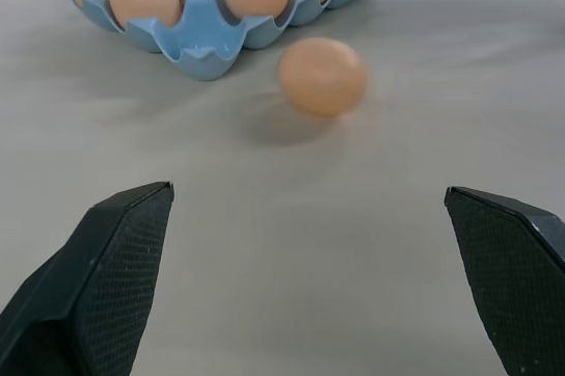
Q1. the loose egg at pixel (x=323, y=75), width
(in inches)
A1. 1.8 in.

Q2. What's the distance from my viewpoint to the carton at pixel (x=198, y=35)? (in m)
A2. 0.243 m.

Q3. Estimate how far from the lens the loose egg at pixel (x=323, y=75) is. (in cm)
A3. 19.7 cm.

